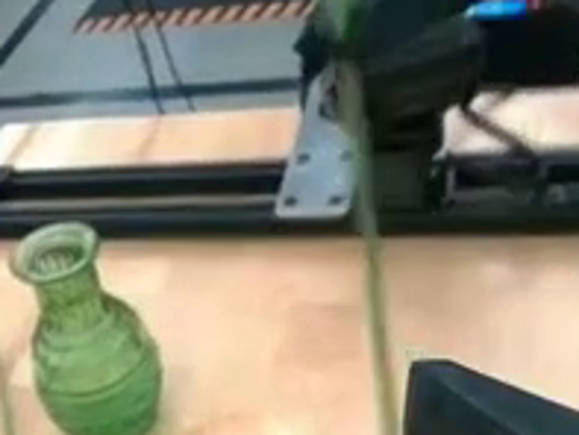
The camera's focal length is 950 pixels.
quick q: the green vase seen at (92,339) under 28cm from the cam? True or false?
False
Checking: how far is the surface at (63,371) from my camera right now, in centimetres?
51.4cm
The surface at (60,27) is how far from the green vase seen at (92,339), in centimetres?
287.7cm
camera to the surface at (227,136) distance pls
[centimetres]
81.4cm
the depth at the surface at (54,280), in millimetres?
488mm
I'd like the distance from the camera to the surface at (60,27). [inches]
126.6in
